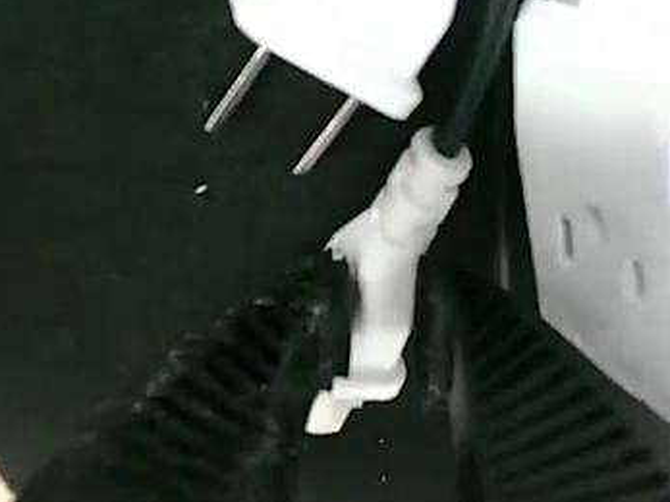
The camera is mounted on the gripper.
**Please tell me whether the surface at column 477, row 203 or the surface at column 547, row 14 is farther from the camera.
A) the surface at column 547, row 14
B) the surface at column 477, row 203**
B

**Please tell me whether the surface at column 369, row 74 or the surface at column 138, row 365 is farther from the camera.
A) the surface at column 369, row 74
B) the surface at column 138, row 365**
B

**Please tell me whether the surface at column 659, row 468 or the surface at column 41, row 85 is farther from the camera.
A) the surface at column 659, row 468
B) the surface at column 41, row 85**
B

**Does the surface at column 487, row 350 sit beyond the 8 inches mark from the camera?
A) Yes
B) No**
B

